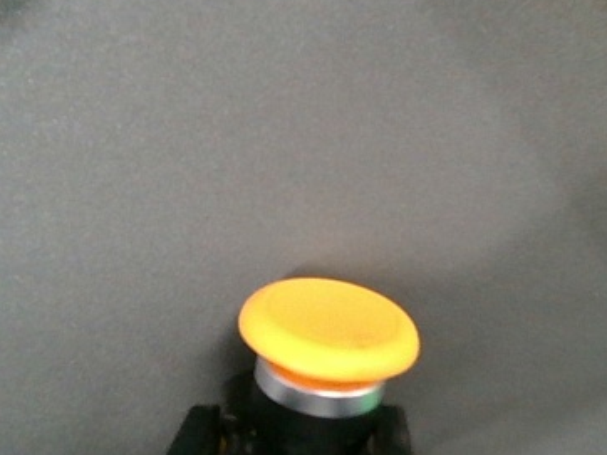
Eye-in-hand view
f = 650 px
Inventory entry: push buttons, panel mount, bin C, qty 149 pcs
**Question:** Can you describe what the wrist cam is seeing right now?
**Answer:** The view is mostly a plain grey surface with soft shadows on it. Near the bottom edge there's a rounded yellow button-like part with a silvery ring under it, above some dark hardware. The image is a bit blurry.

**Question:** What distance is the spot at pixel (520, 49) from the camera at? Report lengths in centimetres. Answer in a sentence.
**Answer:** The spot at pixel (520, 49) appears at a camera distance of 14.6 cm.

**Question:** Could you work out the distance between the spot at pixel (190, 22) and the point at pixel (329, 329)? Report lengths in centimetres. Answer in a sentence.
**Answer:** Measured in 3D, the distance from the spot at pixel (190, 22) to the point at pixel (329, 329) is 7.3 cm.

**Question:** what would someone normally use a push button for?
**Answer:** Pressing to trigger or switch something

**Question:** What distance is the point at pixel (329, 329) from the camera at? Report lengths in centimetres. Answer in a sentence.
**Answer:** The point at pixel (329, 329) is at a depth of 13.6 cm.

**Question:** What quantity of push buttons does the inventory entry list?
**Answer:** It lists 149 pcs.

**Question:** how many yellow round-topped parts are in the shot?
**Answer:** There is one.

